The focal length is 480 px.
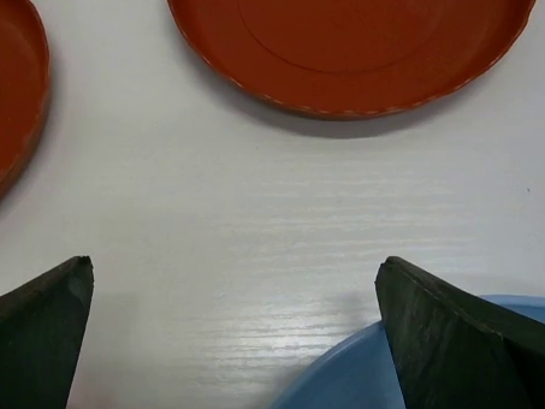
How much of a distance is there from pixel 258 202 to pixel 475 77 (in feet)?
0.347

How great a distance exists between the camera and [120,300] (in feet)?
0.607

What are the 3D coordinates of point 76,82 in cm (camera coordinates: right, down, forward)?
(-9.5, -5.9, 22.3)

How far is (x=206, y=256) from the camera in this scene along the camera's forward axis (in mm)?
191

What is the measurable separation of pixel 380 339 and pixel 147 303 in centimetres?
8.9

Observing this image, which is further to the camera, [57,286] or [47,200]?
[47,200]

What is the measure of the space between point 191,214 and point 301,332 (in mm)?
65

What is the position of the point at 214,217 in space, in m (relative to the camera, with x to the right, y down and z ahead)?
(-0.024, 0.005, 0.197)

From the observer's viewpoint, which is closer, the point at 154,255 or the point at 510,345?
the point at 510,345

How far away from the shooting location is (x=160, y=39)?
23.1cm

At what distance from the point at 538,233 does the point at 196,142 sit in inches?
5.71

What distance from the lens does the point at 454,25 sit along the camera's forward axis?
227 millimetres

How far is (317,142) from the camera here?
20.8 cm

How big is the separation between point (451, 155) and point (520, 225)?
0.127 feet

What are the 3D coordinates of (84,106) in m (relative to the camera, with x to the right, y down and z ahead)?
(-0.089, -0.046, 0.218)

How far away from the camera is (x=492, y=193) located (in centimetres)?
19.9

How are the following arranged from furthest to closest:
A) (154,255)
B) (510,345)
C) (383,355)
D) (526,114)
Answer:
(526,114)
(154,255)
(383,355)
(510,345)

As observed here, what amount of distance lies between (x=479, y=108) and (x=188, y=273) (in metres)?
0.145

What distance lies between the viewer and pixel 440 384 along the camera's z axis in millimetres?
107

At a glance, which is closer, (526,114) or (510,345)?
(510,345)

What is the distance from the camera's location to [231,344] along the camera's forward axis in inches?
7.03

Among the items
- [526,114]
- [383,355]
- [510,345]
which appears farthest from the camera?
[526,114]

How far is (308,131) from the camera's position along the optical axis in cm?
21.0
